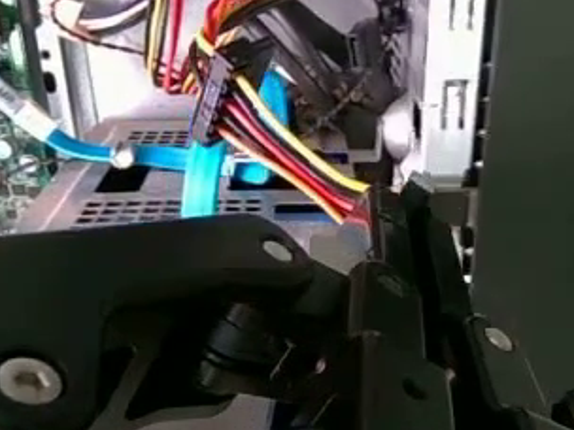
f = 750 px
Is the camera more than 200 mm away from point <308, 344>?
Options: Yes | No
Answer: No
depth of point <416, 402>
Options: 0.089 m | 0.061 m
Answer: 0.089 m
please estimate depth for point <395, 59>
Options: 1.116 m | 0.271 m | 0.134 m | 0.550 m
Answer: 0.271 m
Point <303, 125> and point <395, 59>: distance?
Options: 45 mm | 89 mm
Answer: 45 mm
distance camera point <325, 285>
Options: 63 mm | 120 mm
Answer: 120 mm
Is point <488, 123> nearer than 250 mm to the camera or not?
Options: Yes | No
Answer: Yes
